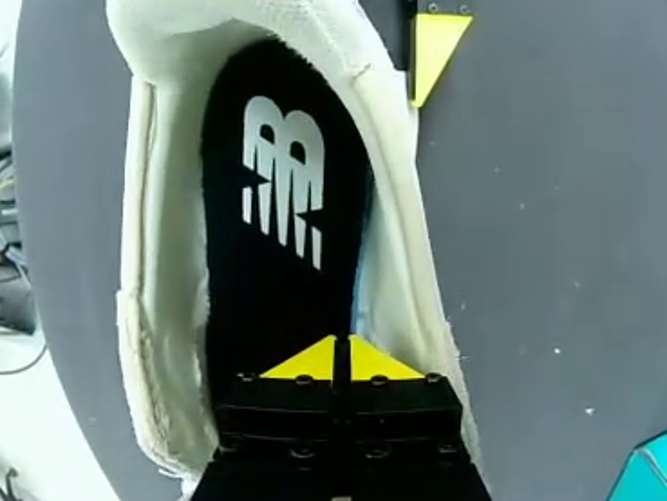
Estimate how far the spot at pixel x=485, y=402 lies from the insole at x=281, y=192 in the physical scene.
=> Somewhere around 15.3cm.
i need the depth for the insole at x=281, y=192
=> Looks like 13.0cm.
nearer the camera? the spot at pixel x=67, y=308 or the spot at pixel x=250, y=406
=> Should be the spot at pixel x=250, y=406.
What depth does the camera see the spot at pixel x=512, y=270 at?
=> Roughly 16.7cm from the viewpoint.
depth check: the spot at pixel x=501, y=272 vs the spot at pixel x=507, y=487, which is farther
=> My answer is the spot at pixel x=507, y=487.
